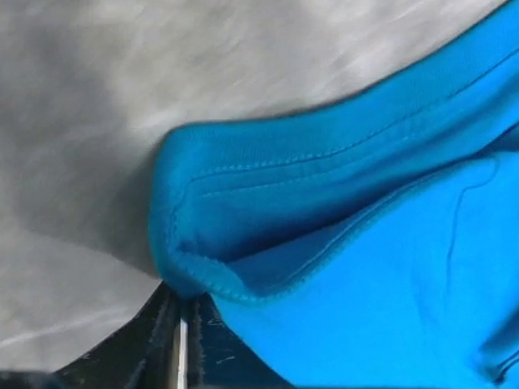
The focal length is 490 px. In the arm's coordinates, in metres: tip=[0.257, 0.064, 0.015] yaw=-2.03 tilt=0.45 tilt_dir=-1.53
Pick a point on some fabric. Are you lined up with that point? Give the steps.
Fabric: at (403, 235)
Spot straight below the gripper: (179, 280)
Offset right in the image ≈ 0.081 m
Offset up in the image ≈ -0.001 m
Image right, in the arm's axes = (cos(yaw), sin(yaw)) = (cos(-2.03), sin(-2.03)) = (-0.443, -0.896)
Image up, in the arm's axes = (-sin(yaw), cos(yaw)) = (0.896, -0.443)
Move = offset right · image right + offset up · image up = 0.081 · (-0.443, -0.896) + (-0.001) · (0.896, -0.443) = (-0.037, -0.072) m
New position = tip + move = (0.257, 0.064) + (-0.037, -0.072) = (0.220, -0.008) m
Length of the move = √((-0.037)² + (-0.072)²) = 0.081 m
Lined up (within 0.02 m)? 0.081 ≥ 0.02, so no
